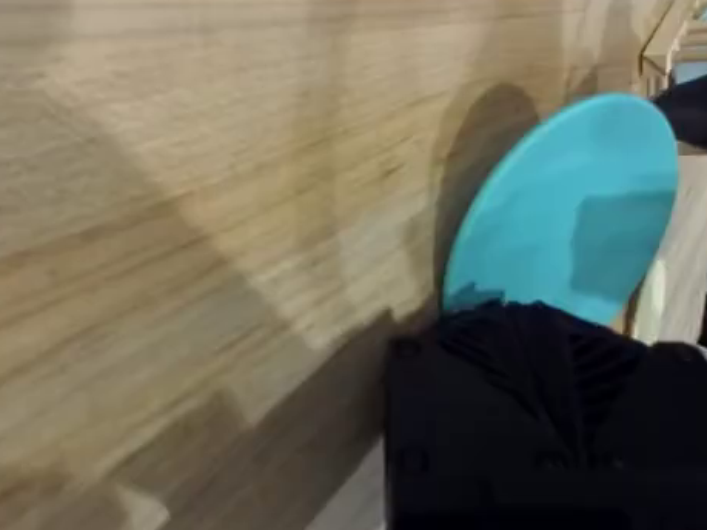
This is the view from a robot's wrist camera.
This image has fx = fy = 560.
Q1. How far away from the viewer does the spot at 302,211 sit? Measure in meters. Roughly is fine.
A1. About 0.13 meters from the camera.

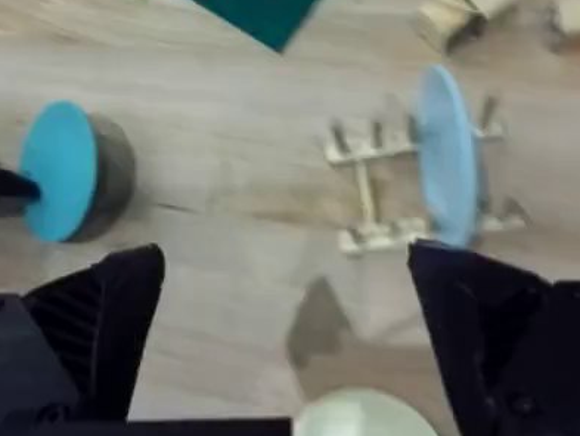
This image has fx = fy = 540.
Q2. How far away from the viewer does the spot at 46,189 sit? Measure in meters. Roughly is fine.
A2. About 0.45 meters from the camera.

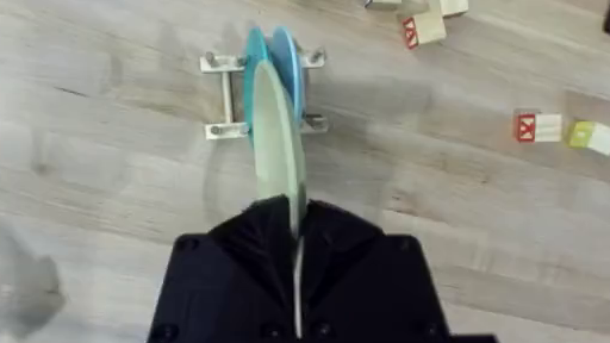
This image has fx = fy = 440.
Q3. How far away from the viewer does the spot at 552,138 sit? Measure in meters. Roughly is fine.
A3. About 0.48 meters from the camera.

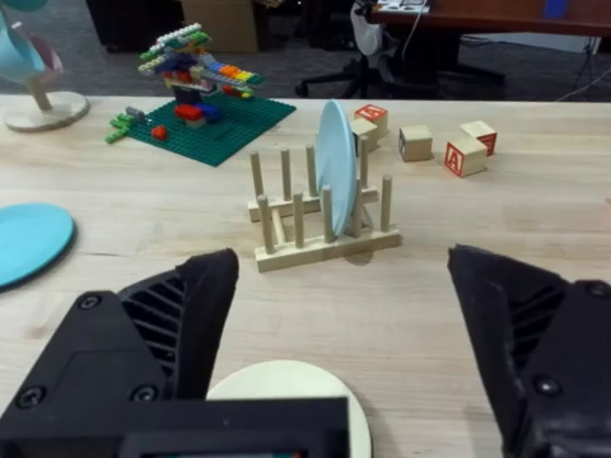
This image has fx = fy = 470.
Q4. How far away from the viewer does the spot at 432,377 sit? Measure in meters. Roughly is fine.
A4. About 0.31 meters from the camera.

